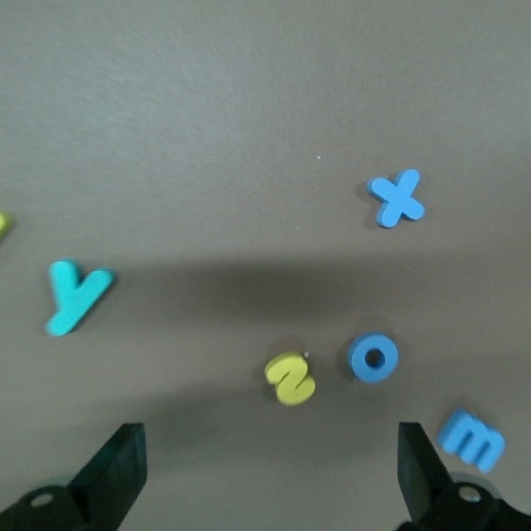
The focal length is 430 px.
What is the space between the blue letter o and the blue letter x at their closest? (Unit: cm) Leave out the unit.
5

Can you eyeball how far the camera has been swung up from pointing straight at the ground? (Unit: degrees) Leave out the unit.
11

